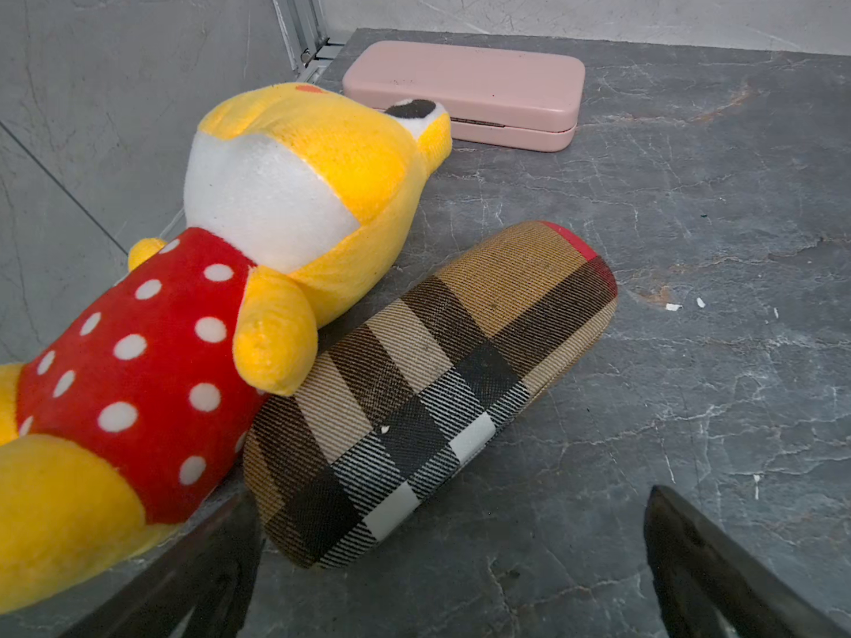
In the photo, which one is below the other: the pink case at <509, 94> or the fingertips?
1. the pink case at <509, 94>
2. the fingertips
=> 2.
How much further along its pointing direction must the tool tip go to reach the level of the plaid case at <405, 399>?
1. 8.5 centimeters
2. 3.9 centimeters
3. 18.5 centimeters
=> 2.
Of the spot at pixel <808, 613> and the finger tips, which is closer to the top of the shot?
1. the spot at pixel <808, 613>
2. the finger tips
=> 2.
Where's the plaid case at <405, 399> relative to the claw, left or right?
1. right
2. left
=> 2.
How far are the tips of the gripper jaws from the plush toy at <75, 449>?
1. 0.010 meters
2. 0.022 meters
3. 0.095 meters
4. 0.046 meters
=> 3.
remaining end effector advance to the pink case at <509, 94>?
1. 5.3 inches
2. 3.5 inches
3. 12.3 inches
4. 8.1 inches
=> 4.
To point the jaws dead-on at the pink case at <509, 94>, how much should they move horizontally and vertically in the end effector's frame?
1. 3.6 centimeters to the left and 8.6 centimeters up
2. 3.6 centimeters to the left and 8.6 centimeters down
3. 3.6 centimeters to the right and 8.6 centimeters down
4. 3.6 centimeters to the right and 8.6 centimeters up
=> 4.
